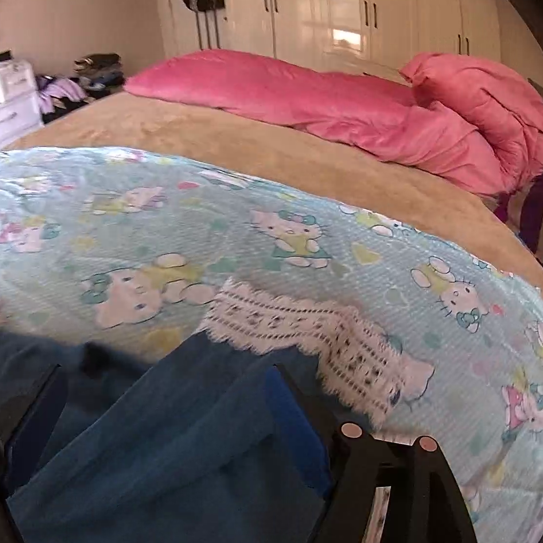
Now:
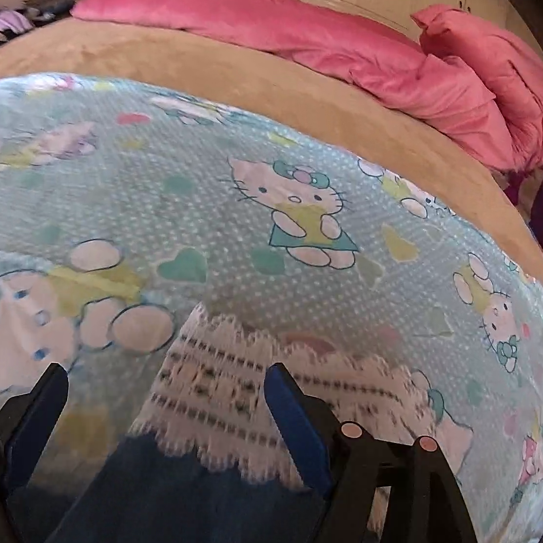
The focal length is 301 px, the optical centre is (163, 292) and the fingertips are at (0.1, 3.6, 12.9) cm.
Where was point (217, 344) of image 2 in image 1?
[239, 294]
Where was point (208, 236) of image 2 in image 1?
[236, 251]
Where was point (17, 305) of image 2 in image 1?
[124, 284]
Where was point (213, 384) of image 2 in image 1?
[237, 312]
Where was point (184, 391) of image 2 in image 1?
[222, 313]
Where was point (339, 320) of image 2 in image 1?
[315, 293]
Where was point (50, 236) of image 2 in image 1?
[142, 251]
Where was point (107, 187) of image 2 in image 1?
[175, 226]
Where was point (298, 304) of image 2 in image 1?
[287, 285]
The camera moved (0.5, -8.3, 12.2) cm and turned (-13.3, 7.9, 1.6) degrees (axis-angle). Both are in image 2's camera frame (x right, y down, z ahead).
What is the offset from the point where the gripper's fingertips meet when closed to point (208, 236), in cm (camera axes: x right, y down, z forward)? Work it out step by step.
Same point in image 1: (236, 251)
Lens distortion: small
With the camera's turn undone = (236, 251) rotated by (13.3, -7.9, -1.6) degrees = (194, 176)
Disparity in y = 176 - 236 = -60 px
Pixels from centre = 176 - 292 = -116 px
Depth = (focal length * move down - pixels from centre * move ahead) / disparity = (301 * (-8.3) - (-116) * 12.2) / (-60) = (-2498.3 - (-1415.2)) / (-60) = -1083.1 / (-60) = 18.1 cm
Right of the camera = (x - centre x) * depth / focal length = (208 - 163) * 18.1 / 301 = 2.7 cm
Down from the camera = (y - centre y) * depth / focal length = (236 - 292) * 18.1 / 301 = -3.4 cm
From the fingertips = (right, down, depth) - fingertips = (2.7, -3.4, 18.1) - (0.1, 3.6, 12.9) = (2.6, -7.0, 5.2) cm
Is that point where the fingertips would close? no
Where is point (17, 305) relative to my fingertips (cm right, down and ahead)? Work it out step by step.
Same point in image 1: (124, 284)
Lens distortion: noticeable, but triangulation still works here
With the camera's turn undone = (124, 284) rotated by (13.3, -7.9, -1.6) degrees = (77, 213)
Disparity in y = 213 - 305 = -92 px
Pixels from centre = 213 - 292 = -79 px
Depth = (focal length * move down - pixels from centre * move ahead) / disparity = (301 * (-8.3) - (-79) * 12.2) / (-92) = (-2498.3 - (-963.8)) / (-92) = -1534.5 / (-92) = 16.7 cm
Right of the camera ~ -8.8 cm
Down from the camera ~ 0.8 cm
From the fingertips = (right, down, depth) - fingertips = (-8.8, 0.8, 16.7) - (0.1, 3.6, 12.9) = (-8.9, -2.8, 3.8) cm
Is that point where the fingertips would close? no
